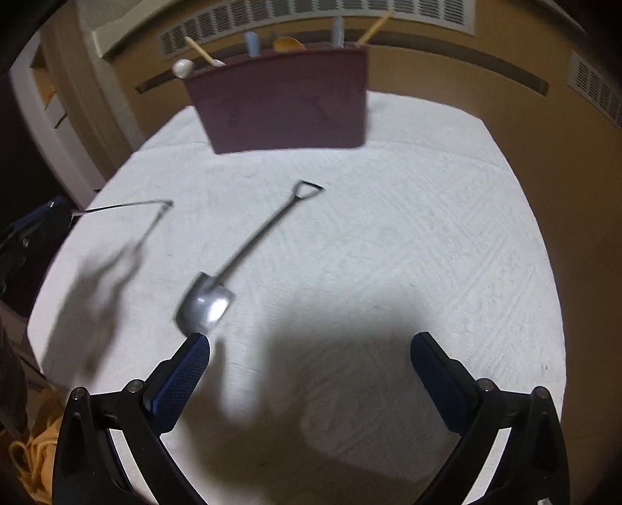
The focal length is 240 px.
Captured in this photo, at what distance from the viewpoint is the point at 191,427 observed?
10.2cm

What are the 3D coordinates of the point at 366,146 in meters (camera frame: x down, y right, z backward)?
(-0.120, 0.058, -0.218)

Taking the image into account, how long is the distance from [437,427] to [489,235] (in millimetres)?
140

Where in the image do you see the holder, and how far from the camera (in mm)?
(284, 104), 186 mm

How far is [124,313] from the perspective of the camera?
5.81 inches

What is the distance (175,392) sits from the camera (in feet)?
0.226

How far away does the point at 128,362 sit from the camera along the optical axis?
0.126 meters

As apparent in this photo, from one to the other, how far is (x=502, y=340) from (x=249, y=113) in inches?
11.05

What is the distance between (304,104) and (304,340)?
196mm

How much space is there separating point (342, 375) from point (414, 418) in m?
0.046

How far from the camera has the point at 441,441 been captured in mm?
84

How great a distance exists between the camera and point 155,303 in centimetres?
14.9

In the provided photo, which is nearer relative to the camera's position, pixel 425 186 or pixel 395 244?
pixel 395 244

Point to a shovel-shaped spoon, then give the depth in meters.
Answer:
(248,249), 0.165 meters

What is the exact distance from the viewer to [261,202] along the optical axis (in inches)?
7.48

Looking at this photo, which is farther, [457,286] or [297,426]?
[457,286]

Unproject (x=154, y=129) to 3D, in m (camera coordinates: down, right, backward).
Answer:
(-0.376, -0.431, -0.486)

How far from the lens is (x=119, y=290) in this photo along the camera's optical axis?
0.161m

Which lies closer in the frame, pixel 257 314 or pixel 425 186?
pixel 257 314
